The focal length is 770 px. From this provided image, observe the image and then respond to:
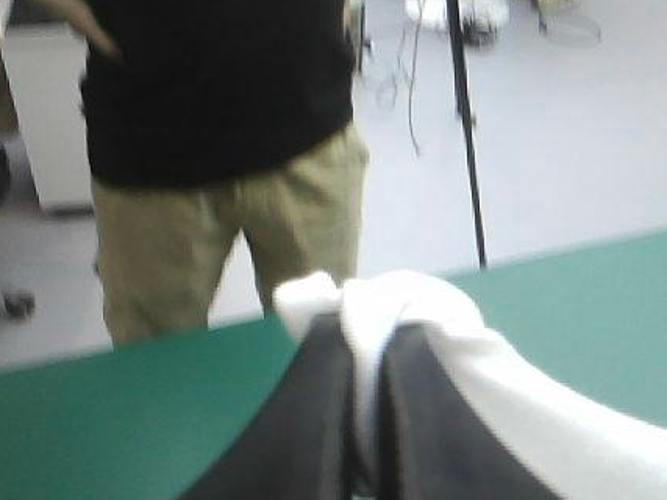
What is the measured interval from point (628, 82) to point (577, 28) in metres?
0.479

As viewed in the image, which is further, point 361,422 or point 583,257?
point 583,257

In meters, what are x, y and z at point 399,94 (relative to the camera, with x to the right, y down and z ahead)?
(0.236, -0.560, 2.736)

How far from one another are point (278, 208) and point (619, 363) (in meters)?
0.425

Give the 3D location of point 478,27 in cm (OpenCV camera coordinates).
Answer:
(59.6, -91.3, 307.6)

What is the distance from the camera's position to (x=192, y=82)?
2.616 ft

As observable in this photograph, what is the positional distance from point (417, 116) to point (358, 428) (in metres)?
2.578

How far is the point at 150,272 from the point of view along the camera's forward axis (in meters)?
0.979

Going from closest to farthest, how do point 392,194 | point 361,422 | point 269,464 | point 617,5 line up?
1. point 269,464
2. point 361,422
3. point 392,194
4. point 617,5

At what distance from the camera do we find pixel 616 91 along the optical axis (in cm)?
277.9

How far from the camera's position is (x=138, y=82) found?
0.799 metres

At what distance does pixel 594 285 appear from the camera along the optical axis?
2.708ft

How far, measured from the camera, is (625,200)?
2.264 m

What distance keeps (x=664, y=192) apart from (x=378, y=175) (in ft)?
2.832

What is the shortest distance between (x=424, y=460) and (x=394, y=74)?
2865 millimetres

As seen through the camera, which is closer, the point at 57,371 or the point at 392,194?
the point at 57,371

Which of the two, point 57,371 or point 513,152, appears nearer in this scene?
point 57,371

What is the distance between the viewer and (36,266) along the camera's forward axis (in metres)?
2.184

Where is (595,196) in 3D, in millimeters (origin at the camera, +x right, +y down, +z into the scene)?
(784, -161, 2283)

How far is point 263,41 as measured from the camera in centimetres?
78.1

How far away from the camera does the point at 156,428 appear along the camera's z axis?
0.703m

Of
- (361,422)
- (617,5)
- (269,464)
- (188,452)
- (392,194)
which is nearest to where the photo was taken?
(269,464)

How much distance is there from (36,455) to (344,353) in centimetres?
65.1
